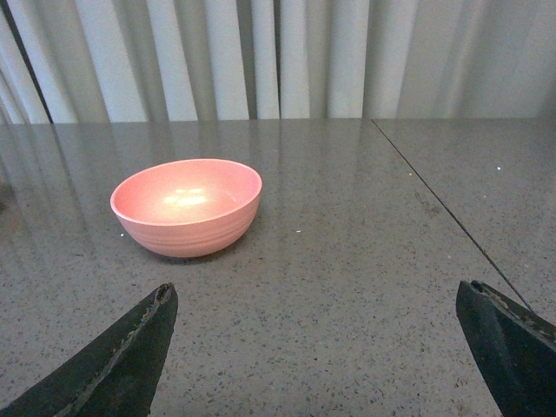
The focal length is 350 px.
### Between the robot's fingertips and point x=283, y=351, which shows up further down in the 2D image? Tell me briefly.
In the 2D image, point x=283, y=351 appears further down.

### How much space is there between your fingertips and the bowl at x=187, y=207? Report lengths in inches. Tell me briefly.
The gap is 12 in.

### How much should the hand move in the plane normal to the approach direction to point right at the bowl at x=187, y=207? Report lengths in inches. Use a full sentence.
The gripper should go 4 in to the left and 4 in down.

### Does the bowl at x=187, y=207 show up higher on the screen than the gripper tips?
Yes.

